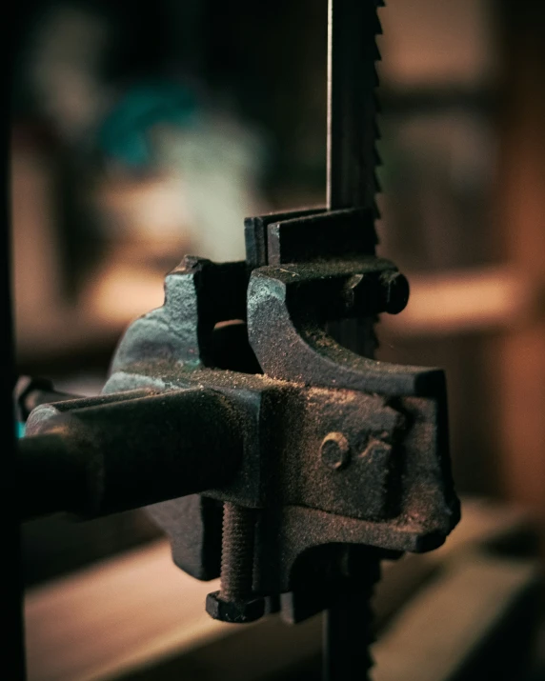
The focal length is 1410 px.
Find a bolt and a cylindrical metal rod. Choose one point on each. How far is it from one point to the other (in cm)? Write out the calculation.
Bolt: at (236, 570), depth ≈ 45.7 cm
Cylindrical metal rod: at (126, 451), depth ≈ 40.6 cm
Gap across the image ≈ 5.2 cm
Depth gap = 45.7 − 40.6 = 5.1 cm
Total distance = √(gap across the image² + depth gap²) = √(5.2² + 5.1²) = 7.3 cm
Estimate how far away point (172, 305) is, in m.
0.475
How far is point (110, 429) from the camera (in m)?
0.407
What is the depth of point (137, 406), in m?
0.418
